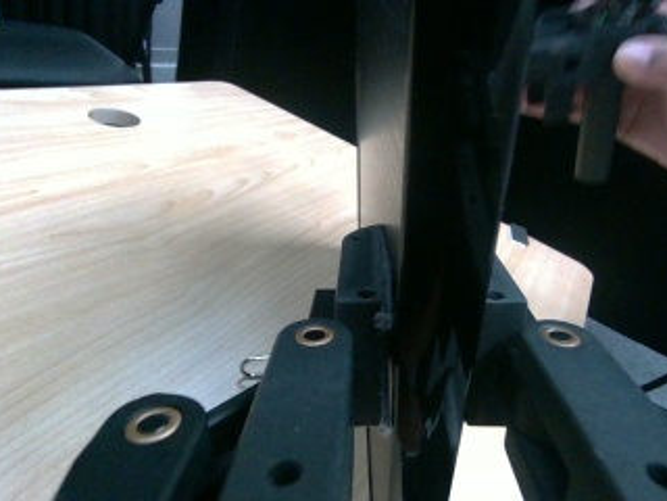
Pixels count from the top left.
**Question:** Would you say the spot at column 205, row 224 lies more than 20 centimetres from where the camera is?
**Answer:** yes

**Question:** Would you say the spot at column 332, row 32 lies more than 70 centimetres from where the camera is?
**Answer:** yes

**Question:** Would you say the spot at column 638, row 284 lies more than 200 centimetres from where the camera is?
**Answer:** no

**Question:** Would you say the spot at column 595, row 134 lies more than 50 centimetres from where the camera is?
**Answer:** no

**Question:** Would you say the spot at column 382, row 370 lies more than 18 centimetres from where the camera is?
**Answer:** no

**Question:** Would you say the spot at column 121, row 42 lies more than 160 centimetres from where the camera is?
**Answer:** yes

